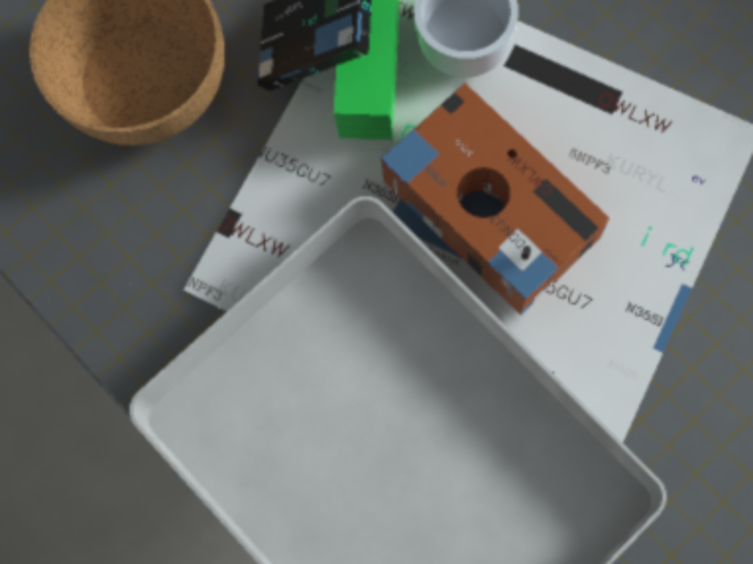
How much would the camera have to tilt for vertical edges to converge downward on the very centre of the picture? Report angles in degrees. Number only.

15

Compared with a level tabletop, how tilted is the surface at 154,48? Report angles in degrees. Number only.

0

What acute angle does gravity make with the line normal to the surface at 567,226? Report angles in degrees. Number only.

0

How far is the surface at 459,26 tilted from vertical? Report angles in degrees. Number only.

90

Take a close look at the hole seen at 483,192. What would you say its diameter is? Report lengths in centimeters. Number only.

2.9

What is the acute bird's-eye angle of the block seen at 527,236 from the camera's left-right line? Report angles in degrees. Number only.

46

